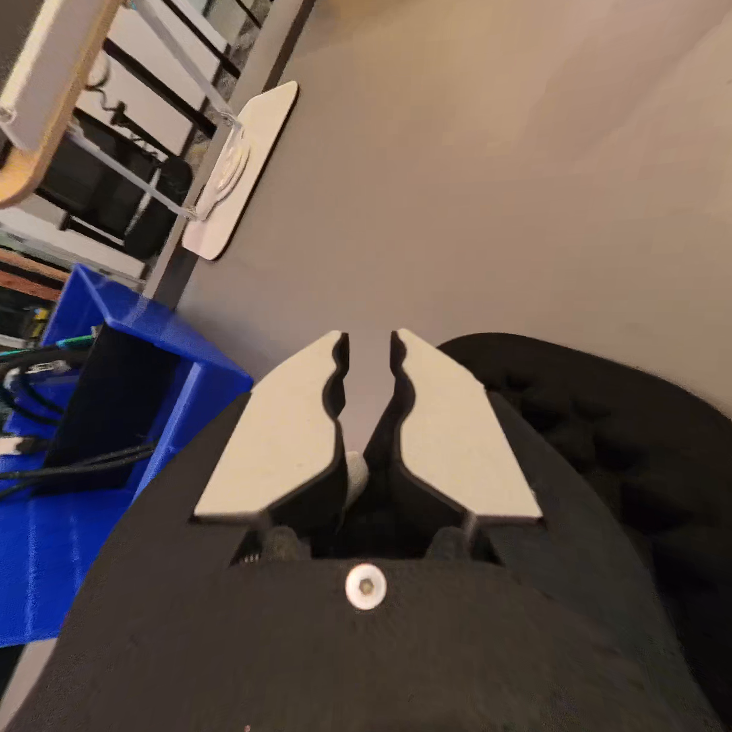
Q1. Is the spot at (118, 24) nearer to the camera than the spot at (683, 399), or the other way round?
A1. The spot at (683, 399).

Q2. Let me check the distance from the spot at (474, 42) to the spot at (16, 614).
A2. 0.474 meters.

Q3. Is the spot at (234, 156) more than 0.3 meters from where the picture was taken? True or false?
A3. True.

